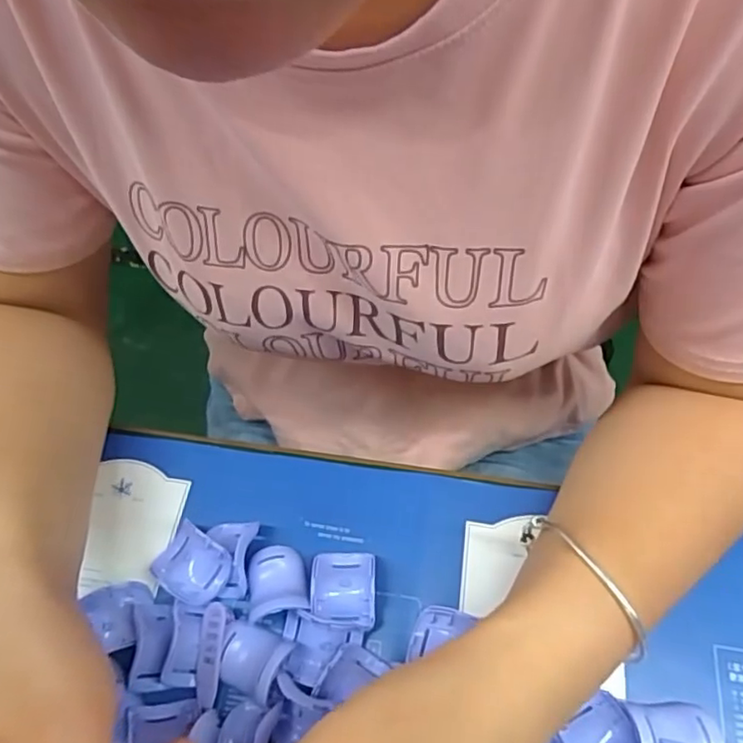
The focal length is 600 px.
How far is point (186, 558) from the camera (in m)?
0.294
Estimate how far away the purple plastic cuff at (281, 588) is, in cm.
29.2
